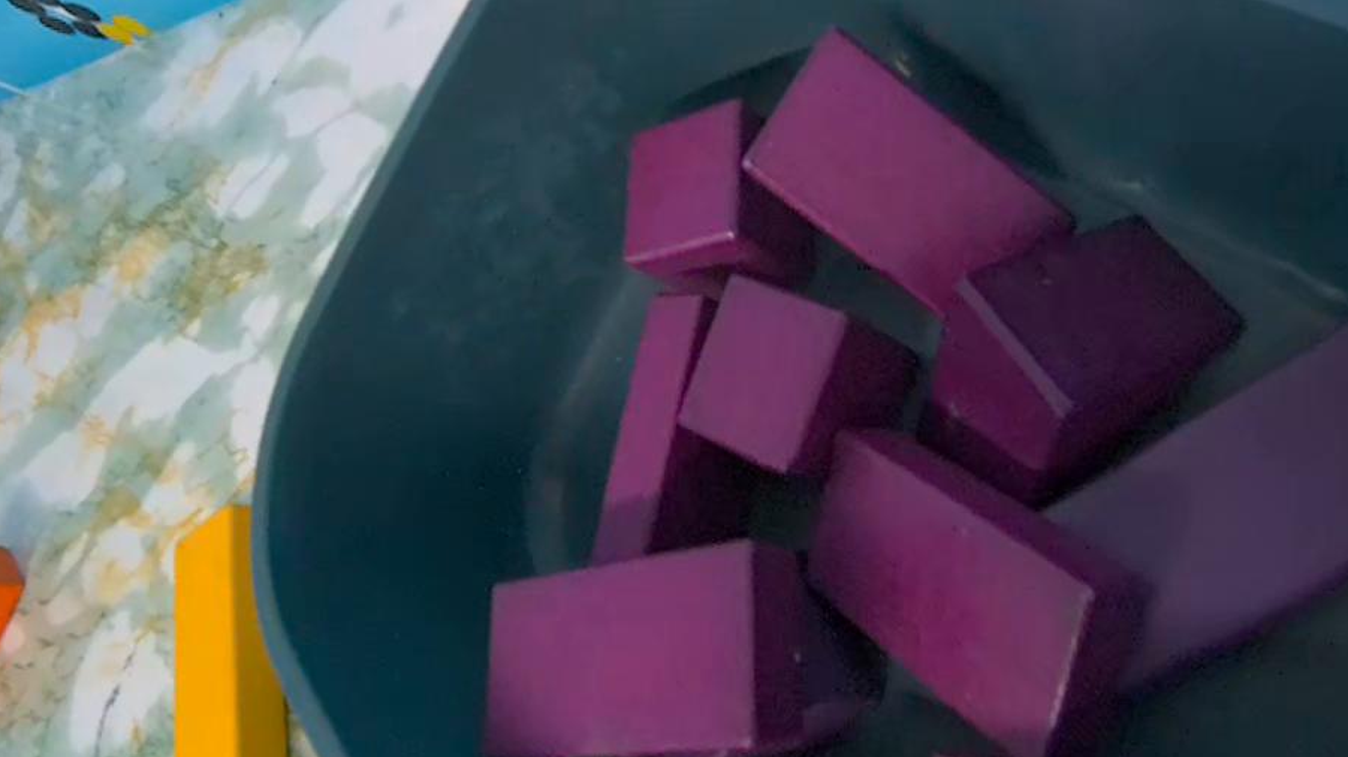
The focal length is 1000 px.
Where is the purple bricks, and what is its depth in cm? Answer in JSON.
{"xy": [955, 593], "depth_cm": 15.3}
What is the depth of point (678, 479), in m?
0.194
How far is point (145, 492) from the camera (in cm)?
33.7
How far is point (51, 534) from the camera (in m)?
0.363
